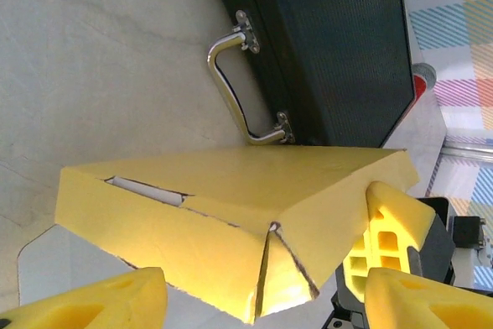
[request] I'm trying to figure out which is closer to the gripper's fingertips, the paper box at pixel [246, 228] or the metal handle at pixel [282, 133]. Which is it?
[reply] The paper box
[request] Along the horizontal axis, is the gripper to the left of the black case at pixel [332, 65]? (Y/N)
[reply] Y
[request] The paper box at pixel [246, 228] is the target. Does the black case at pixel [332, 65] need to go farther from the camera or closer to it to reach it? Answer with one word.
[reply] Closer
[request] Relative to the photo, should the metal handle be pushed down or up so it arrives at the black case at pixel [332, 65]?
[reply] Up
